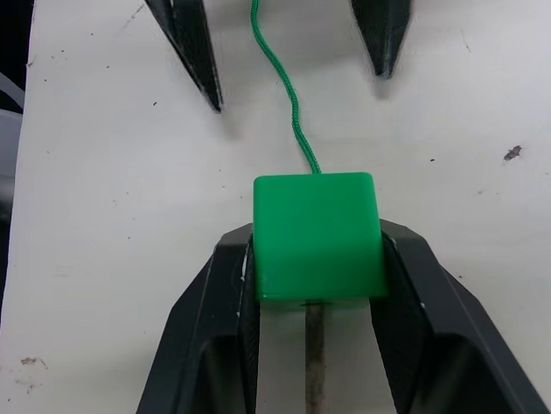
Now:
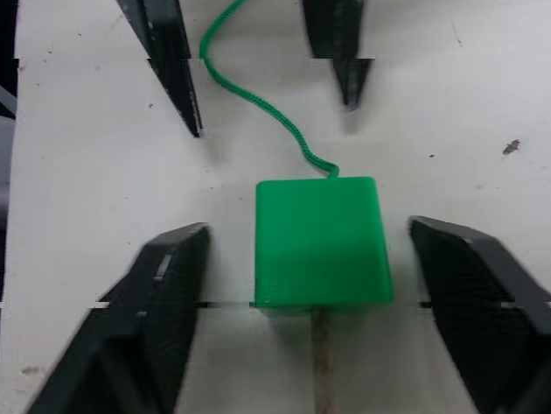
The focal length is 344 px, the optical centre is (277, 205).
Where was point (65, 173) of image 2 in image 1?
[69, 168]
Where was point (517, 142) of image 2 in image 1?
[519, 148]
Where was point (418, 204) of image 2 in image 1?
[417, 207]
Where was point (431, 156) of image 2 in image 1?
[432, 160]
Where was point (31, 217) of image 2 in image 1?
[35, 210]
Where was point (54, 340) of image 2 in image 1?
[52, 331]
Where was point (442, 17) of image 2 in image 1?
[446, 22]
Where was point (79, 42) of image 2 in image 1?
[88, 41]
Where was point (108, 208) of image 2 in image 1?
[110, 203]
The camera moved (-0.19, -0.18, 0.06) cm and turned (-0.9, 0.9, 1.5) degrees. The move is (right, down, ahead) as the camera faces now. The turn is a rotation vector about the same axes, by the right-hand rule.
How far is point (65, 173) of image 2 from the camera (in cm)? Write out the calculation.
Match in image 1: (69, 168)
Lens distortion: small
With the camera's turn undone = (69, 168) rotated by (0.9, -0.9, -1.5) degrees = (60, 168)
Shift in x = 60 - 65 = -5 px, too small to triangulate
Depth by eye ≈ 11.6 cm
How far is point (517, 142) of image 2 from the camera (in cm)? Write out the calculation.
Match in image 1: (519, 148)
Lens distortion: small
With the camera's turn undone = (519, 148) rotated by (0.9, -0.9, -1.5) degrees = (510, 137)
Shift in x = 510 - 517 = -7 px, too small to triangulate
Depth by eye ≈ 11.1 cm
